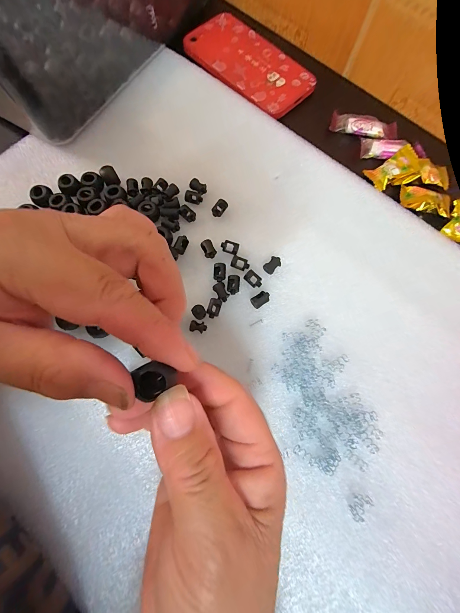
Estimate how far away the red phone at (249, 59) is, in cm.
27.8
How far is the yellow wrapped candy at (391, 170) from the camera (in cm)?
24.8
